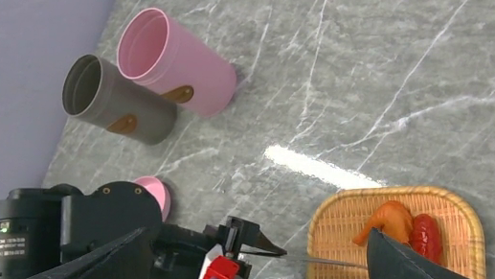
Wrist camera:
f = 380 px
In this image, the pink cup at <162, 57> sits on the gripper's left.
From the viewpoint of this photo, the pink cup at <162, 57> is 0.499 meters away.
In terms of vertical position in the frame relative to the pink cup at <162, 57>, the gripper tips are further down.
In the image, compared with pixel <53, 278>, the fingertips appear higher.
